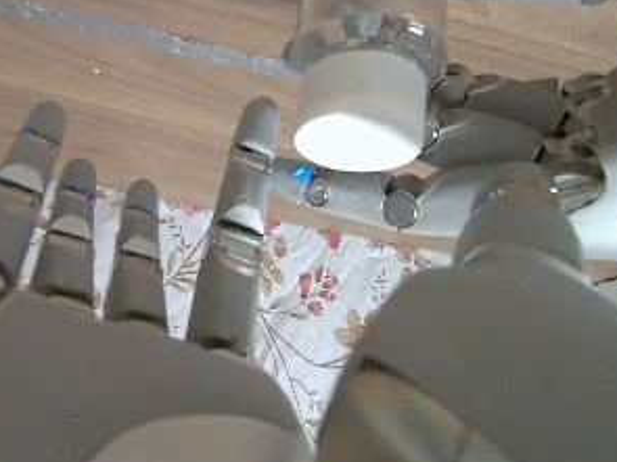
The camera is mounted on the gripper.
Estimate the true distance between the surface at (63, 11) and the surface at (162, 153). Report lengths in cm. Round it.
approximately 18 cm

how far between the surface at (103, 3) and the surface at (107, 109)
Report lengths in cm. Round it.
approximately 12 cm

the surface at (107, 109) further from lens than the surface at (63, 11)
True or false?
true

